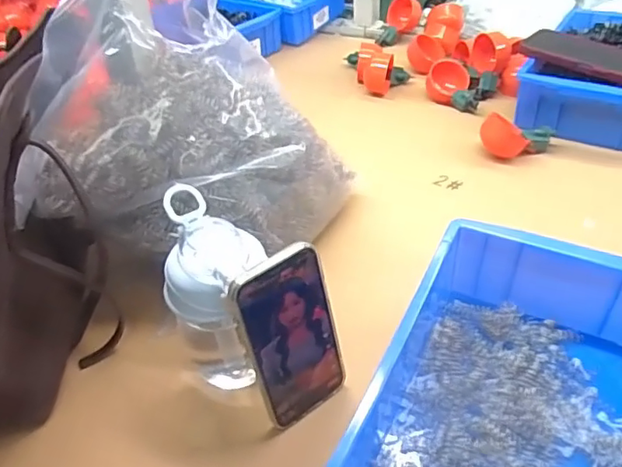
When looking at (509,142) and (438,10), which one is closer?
(509,142)

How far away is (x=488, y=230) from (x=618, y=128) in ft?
1.218

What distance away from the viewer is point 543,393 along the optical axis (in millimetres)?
437

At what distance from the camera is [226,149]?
50.2 centimetres

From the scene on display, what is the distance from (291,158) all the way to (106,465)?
31.0cm

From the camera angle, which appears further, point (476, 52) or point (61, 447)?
point (476, 52)

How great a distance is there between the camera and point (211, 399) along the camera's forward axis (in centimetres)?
46.7

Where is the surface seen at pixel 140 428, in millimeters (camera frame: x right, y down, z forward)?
(-136, 155, 439)

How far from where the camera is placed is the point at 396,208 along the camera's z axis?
0.666 m

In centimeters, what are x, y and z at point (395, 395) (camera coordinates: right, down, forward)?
(6.8, 13.0, 44.8)

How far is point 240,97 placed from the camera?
1.693 ft

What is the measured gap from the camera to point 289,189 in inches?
21.38

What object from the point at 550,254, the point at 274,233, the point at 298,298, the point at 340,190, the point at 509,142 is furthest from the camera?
the point at 509,142

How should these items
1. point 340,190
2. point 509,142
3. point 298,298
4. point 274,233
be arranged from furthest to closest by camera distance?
point 509,142 → point 340,190 → point 274,233 → point 298,298

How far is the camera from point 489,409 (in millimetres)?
430

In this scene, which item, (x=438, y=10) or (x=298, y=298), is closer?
(x=298, y=298)

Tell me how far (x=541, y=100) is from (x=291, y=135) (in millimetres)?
405

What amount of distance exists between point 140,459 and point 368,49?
70.8cm

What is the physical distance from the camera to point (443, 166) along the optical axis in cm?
73.0

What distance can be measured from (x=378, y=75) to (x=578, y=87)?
28.8 cm

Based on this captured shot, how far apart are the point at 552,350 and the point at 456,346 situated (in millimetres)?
79

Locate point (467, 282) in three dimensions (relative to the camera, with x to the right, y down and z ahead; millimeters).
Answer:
(146, 45, 521)

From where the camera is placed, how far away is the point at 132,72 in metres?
0.537
